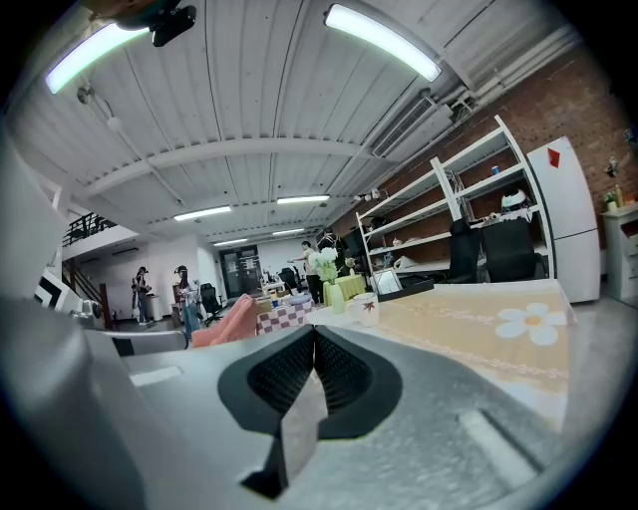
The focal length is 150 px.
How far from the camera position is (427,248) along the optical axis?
2.382 m

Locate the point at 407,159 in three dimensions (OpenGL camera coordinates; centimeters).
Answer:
(171.4, 169.7, -229.9)

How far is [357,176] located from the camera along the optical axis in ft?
11.020

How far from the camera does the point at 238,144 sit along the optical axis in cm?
165.0

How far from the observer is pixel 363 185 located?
3763 millimetres

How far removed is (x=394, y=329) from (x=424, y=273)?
2366mm

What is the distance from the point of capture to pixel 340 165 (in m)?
2.829

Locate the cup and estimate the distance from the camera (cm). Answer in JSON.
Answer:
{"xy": [366, 309], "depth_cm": 41.0}

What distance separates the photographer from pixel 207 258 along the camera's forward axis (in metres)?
4.670

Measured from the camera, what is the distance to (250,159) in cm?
214.5

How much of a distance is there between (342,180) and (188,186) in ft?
10.841

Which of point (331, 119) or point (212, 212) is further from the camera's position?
point (212, 212)

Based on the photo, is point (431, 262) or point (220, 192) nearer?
point (431, 262)

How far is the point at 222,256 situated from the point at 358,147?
515.9 centimetres

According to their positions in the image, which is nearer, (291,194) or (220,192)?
(220,192)

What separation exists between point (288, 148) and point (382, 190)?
1.853m

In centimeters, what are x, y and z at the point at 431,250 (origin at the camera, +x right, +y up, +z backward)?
(207.6, 0.7, -230.9)

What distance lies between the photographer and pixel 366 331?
390mm
